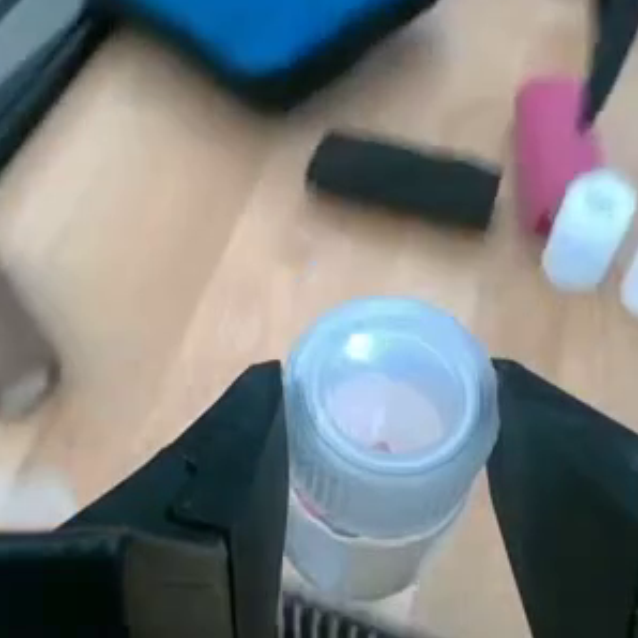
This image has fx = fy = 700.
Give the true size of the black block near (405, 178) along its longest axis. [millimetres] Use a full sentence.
The physical length of the black block near (405, 178) comes to roughly 101 mm.

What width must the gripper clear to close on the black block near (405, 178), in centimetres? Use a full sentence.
Measured across, the black block near (405, 178) comes to 3.8 cm.

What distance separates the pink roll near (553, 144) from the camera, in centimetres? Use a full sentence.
In this image, the depth of the pink roll near (553, 144) is roughly 38.2 cm.

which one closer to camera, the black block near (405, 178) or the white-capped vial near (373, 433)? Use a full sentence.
Of the black block near (405, 178) and the white-capped vial near (373, 433), the one in front from the camera's view is the white-capped vial.

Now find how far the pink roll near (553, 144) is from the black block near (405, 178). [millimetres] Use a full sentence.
The black block near (405, 178) and the pink roll near (553, 144) sit about 85 mm from each other.

